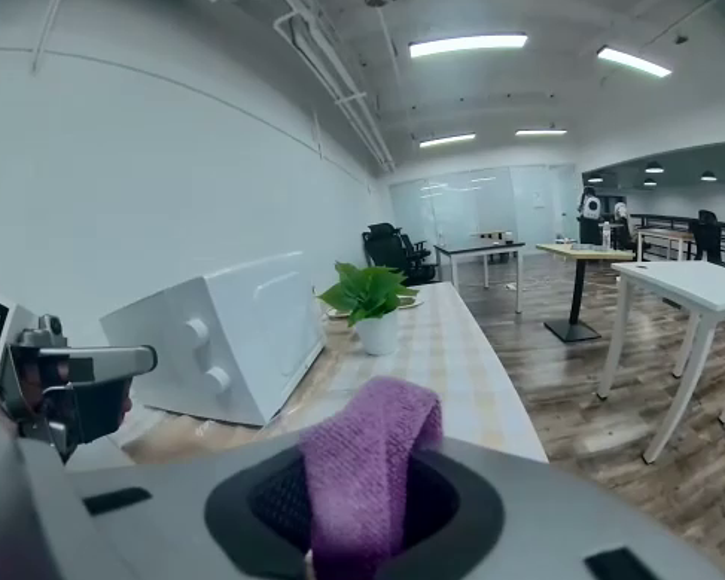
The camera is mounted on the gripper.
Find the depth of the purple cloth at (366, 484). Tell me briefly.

Roughly 5.6 cm from the viewpoint.

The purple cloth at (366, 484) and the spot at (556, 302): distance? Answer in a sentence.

My estimate is 306.2 cm.

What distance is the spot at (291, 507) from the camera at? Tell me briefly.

Roughly 5.3 cm from the viewpoint.

